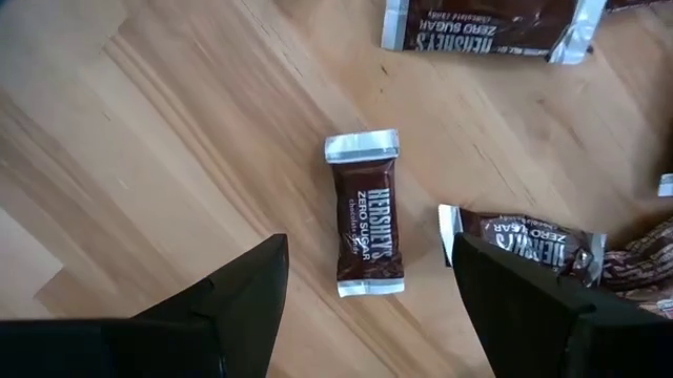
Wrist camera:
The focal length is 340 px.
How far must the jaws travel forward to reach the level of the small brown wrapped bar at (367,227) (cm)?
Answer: Looking down the gripper's axis, the fingertips are behind the small brown wrapped bar at (367,227) by 4.5 centimeters.
